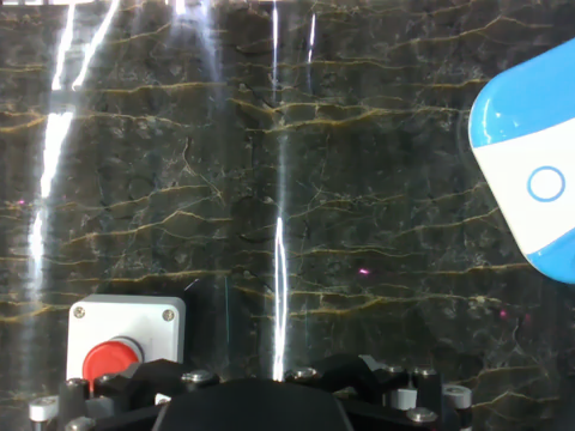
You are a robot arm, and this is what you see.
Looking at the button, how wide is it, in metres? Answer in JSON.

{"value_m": 0.026}

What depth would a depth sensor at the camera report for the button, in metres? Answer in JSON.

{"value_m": 0.398}

